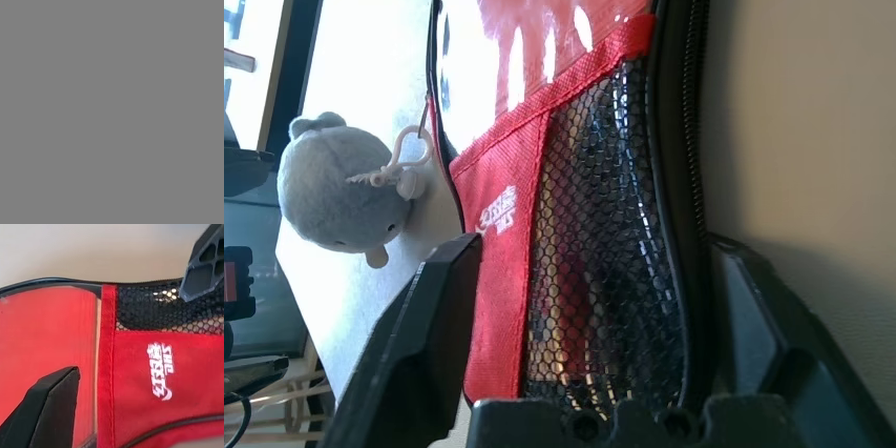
Between the case seen at (199, 374) and pixel (72, 360), what's closest to the camera? Reply in plain English. -> Of pixel (72, 360) and the case seen at (199, 374), the one nearer the lens is the case seen at (199, 374).
which of pixel (156, 358) and pixel (123, 229) does the camera see from farther away
Reply in plain English. -> From the camera's viewpoint, the farther of pixel (156, 358) and pixel (123, 229) is pixel (123, 229).
Could you tell me how far apart pixel (118, 308) and the case seen at (199, 374) really are? Reply in plain English. -> The case seen at (199, 374) lies at a distance from pixel (118, 308) of about 7.7 cm.
So how far away from us is pixel (166, 349) in this picture? Reply in plain English. -> The z-distance from the camera to pixel (166, 349) is 20.1 cm.
Is pixel (208, 277) more in the foreground than pixel (118, 308)? (Y/N) -> Y
does the camera sit more than 50 cm from pixel (105, 385)
(Y/N) -> N
